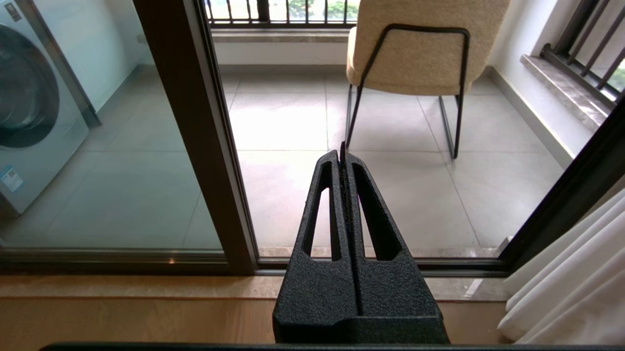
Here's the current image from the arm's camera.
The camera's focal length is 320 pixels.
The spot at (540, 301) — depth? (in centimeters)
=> About 85.3 cm.
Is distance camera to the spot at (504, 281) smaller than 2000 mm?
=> Yes.
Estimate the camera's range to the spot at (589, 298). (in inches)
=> About 27.4 in.
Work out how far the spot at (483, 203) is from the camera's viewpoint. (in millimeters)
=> About 1434 mm.
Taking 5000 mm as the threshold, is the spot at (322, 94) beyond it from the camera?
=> No.
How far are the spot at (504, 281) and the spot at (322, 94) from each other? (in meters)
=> About 1.480 m.
